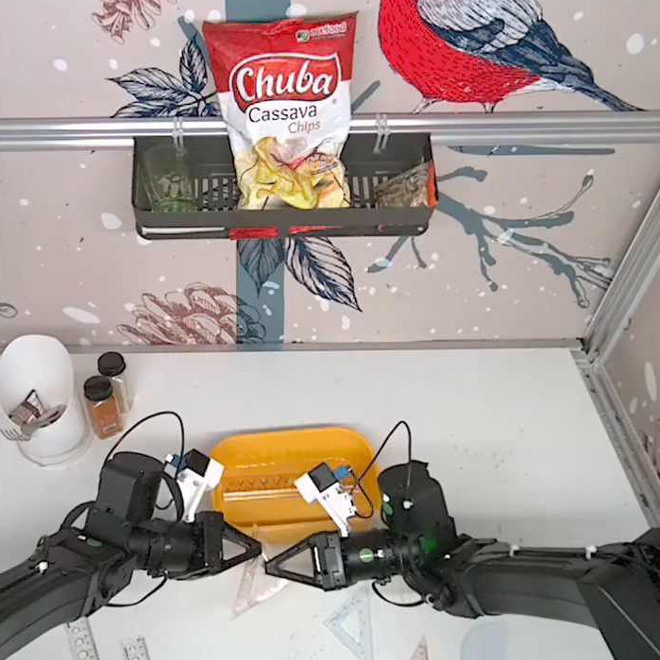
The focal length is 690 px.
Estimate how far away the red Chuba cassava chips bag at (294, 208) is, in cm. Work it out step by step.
Opposite edges: (241, 210), (348, 205)
Actual span ≈ 14.0 cm
Span in the image = √((348 - 241)² + (210 - 205)²) = 107 px
Distance = focal length · actual span / span in the image = 690 · 14.0 / 107 = 90.3 cm
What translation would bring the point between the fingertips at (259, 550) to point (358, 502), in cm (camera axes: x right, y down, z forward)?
11.8, -6.1, -1.5
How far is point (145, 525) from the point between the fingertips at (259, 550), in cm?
15.9
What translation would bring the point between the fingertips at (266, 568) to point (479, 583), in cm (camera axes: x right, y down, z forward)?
19.6, -2.8, -17.6
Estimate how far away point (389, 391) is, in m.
1.172
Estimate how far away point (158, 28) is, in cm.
87.8
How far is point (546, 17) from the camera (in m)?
0.871
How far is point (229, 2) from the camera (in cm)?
86.1
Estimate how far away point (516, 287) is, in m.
1.211
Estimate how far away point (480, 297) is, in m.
1.222
